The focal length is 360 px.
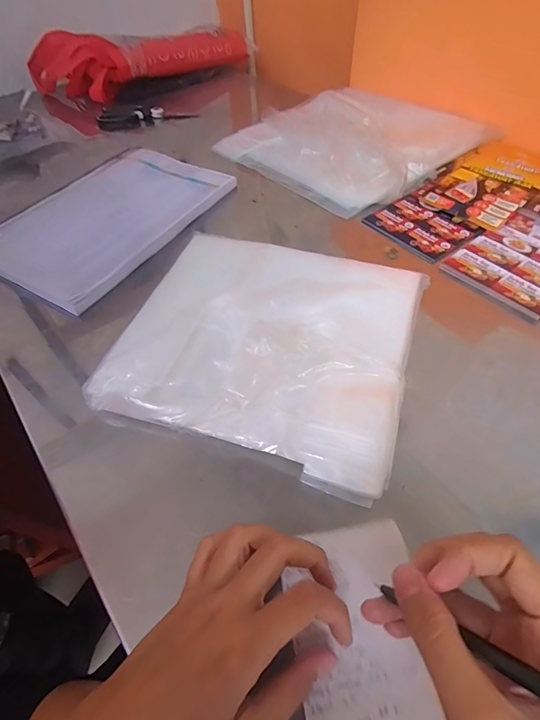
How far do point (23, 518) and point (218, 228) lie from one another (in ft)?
2.686

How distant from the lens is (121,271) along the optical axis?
0.407 meters

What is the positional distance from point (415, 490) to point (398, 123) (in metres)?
0.494

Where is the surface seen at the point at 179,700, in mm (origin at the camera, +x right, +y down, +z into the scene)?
(-41, 155, 163)

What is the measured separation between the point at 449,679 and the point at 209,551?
0.130 metres

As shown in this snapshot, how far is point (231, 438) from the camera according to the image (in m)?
0.268

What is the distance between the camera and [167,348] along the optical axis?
31.1 cm

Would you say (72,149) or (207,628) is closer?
(207,628)

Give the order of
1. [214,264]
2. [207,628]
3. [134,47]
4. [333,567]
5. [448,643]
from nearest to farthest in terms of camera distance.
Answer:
[448,643]
[207,628]
[333,567]
[214,264]
[134,47]

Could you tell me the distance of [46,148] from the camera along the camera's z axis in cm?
65.7

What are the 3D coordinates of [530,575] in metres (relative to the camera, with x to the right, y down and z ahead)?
(0.110, 0.091, 0.150)

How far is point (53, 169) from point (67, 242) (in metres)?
0.272

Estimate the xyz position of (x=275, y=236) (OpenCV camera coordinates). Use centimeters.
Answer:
(0.7, -15.5, 44.8)

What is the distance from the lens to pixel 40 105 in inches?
30.54

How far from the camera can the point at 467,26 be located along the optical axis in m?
0.665

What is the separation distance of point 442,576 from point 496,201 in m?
0.458

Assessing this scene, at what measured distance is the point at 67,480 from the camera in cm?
65.2

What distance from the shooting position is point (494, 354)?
0.319 metres

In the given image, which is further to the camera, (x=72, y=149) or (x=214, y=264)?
(x=72, y=149)

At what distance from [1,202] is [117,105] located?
0.308 meters

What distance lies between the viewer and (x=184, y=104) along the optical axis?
75.1 centimetres

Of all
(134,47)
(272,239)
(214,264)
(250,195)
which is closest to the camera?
(214,264)

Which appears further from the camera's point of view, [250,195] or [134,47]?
[134,47]
